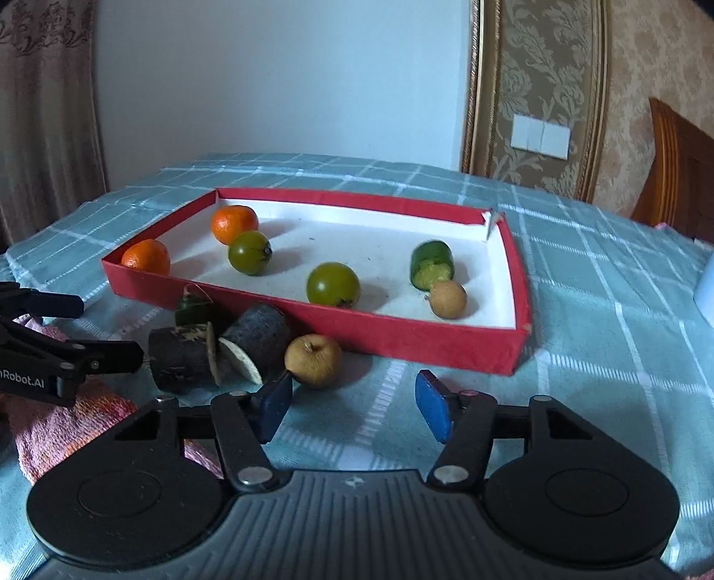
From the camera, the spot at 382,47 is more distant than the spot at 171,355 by 56 cm.
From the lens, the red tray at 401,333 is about 17 cm away.
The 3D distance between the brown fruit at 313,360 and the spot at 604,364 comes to 20 cm.
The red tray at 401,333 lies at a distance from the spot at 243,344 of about 8 cm.
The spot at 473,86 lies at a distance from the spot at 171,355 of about 83 cm.
